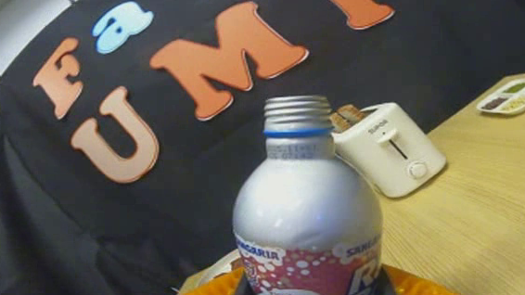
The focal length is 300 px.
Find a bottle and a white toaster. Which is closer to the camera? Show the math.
Bottle: pixel (308, 220), depth ≈ 10.0 cm
White toaster: pixel (394, 155), depth ≈ 43.9 cm
Compare the depths: 10.0 < 43.9
Closer to the camera: bottle
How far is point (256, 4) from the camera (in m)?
0.630
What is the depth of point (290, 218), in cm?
10.1
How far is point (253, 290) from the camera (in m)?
0.122
